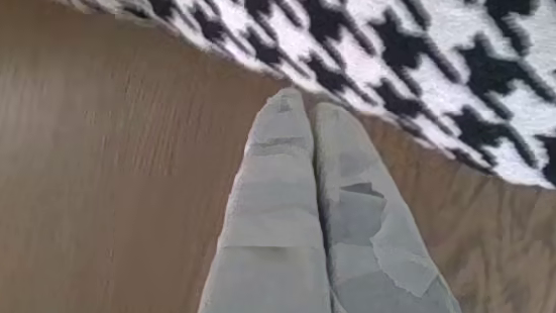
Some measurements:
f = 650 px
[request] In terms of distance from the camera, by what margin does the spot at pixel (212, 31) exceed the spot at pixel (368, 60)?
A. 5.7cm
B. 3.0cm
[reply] B
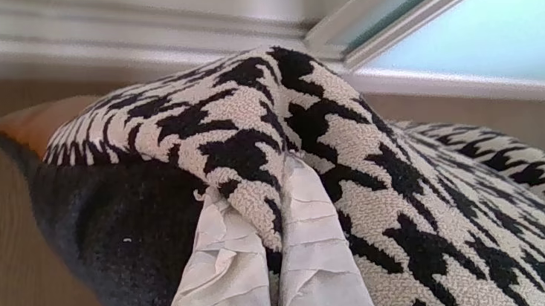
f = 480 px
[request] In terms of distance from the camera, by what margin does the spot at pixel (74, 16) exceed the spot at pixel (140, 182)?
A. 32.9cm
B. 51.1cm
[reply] B
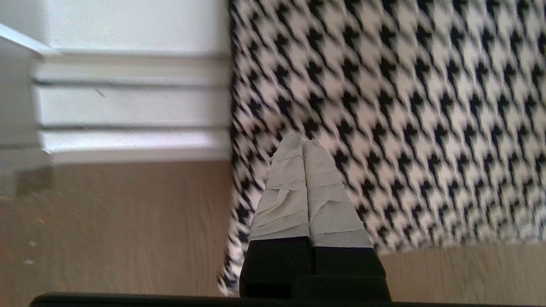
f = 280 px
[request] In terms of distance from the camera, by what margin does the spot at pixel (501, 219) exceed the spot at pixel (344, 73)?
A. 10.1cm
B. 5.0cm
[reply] B
